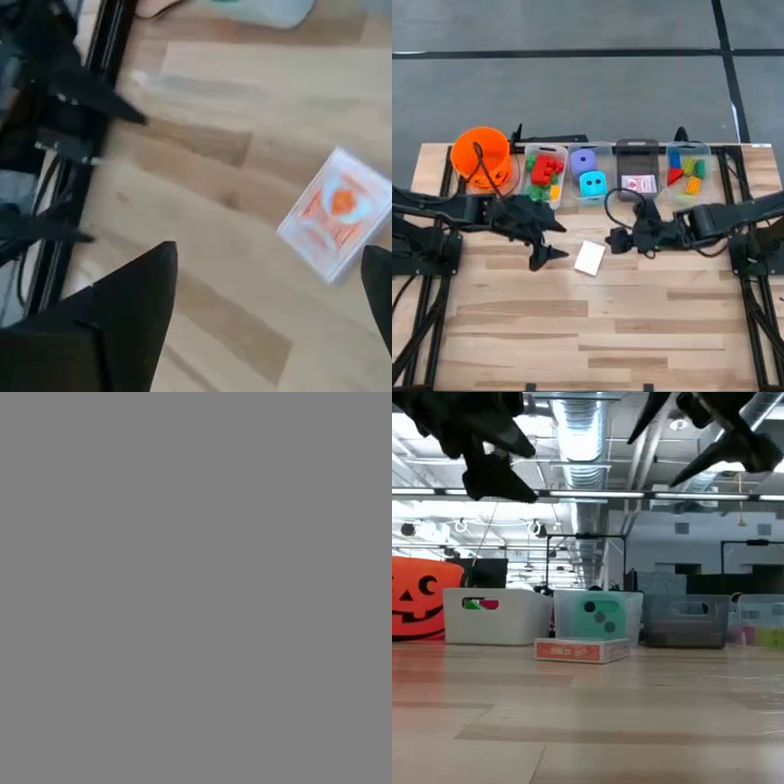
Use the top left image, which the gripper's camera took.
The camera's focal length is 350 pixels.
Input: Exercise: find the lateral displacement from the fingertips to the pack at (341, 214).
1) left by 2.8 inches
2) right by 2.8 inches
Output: 2
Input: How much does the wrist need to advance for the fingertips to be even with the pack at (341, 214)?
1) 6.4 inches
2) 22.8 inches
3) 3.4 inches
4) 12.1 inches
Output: 1
